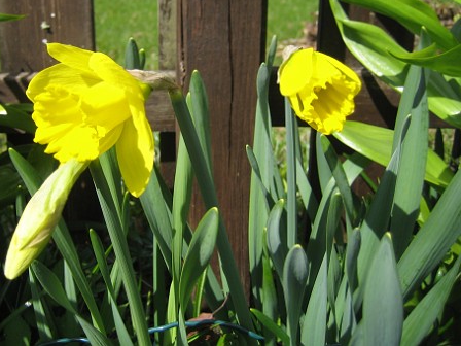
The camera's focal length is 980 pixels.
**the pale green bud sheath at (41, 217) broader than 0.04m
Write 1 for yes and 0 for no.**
0

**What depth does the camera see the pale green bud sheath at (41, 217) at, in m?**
~0.562m

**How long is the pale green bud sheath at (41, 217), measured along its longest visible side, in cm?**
~7.8cm

